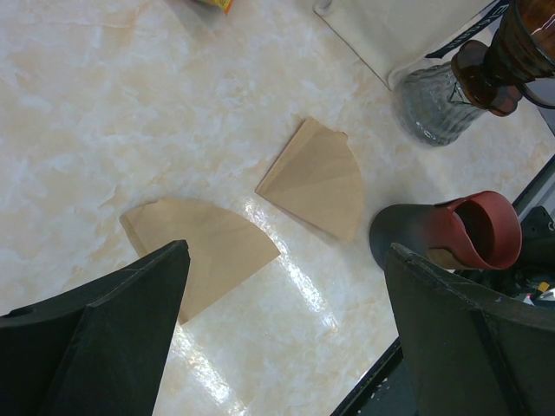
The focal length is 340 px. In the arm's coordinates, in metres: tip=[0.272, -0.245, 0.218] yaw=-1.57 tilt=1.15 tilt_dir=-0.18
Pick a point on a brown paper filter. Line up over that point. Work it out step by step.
Brown paper filter: pixel (230, 247)
Going straight down, the gripper lands at: (212, 274)
Offset right in the picture: about 0.015 m
Offset up in the picture: about 0.025 m
Picture right, in the arm's axes = (cos(yaw), sin(yaw)) = (cos(-1.57), sin(-1.57)) = (0.001, -1.000)
Picture up, in the arm's axes = (-sin(yaw), cos(yaw)) = (1.000, 0.001)
Move = offset right * picture right + offset up * picture up = 0.015 * (0.001, -1.000) + 0.025 * (1.000, 0.001) = (0.025, -0.015) m
Goal = tip + move = (0.272, -0.245) + (0.025, -0.015) = (0.297, -0.260) m
Distance to move = sqrt(0.025^2 + (-0.015)^2) = 0.029 m
Lined up to begin with (within 0.02 m)? 0.029 >= 0.02, so no
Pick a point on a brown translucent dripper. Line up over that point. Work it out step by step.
Brown translucent dripper: pixel (492, 74)
Going straight down, the gripper lands at: (212, 274)
Offset right in the picture: about 0.261 m
Offset up in the picture: about 0.203 m
Picture right, in the arm's axes = (cos(yaw), sin(yaw)) = (cos(-1.57), sin(-1.57)) = (0.001, -1.000)
Picture up, in the arm's axes = (-sin(yaw), cos(yaw)) = (1.000, 0.001)
Move = offset right * picture right + offset up * picture up = 0.261 * (0.001, -1.000) + 0.203 * (1.000, 0.001) = (0.203, -0.261) m
Goal = tip + move = (0.272, -0.245) + (0.203, -0.261) = (0.475, -0.506) m
Distance to move = sqrt(0.203^2 + (-0.261)^2) = 0.331 m
Lined up to begin with (within 0.02 m)? 0.331 >= 0.02, so no
